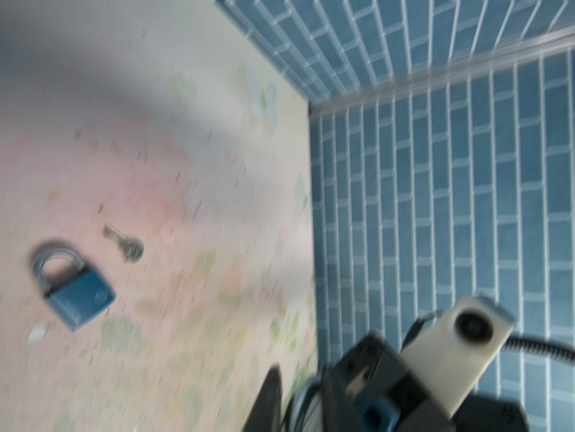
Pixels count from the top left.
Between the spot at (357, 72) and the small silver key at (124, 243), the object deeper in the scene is the spot at (357, 72).
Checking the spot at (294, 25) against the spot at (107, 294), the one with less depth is the spot at (107, 294).
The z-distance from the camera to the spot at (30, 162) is 21 centimeters.
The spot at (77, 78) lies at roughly 24 centimeters from the camera.
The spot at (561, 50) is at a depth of 47 centimeters.
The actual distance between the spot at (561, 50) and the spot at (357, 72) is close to 39 centimeters.
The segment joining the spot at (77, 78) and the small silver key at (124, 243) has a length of 15 centimeters.
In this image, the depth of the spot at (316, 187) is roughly 74 centimeters.
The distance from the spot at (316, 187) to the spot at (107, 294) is 59 centimeters.
